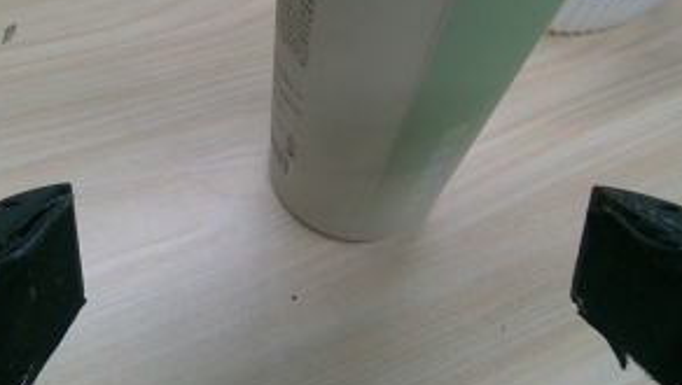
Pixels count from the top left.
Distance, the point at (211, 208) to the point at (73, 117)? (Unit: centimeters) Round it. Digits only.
9

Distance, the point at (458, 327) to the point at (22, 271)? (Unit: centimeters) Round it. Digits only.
18

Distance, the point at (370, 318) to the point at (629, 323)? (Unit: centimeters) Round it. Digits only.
13

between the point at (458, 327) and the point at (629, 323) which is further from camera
point at (458, 327)

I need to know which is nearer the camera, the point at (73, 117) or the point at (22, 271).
point at (22, 271)

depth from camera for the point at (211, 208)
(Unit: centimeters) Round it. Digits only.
22

